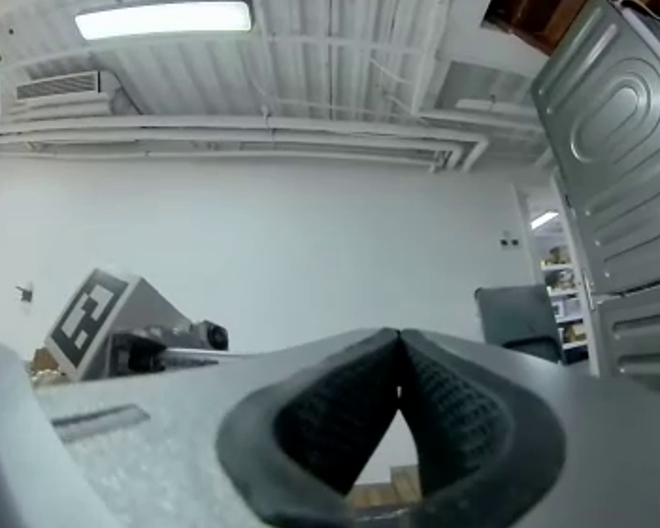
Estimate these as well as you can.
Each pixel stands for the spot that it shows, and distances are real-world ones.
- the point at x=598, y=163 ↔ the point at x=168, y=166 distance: 3.07 m.
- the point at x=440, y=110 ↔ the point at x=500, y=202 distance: 1.13 m.
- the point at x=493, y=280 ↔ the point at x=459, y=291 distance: 0.33 m.
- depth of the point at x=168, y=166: 2.50 m.
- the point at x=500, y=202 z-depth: 2.29 m.
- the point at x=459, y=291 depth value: 2.10 m.
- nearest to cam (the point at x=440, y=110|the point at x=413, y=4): The point at x=413, y=4.
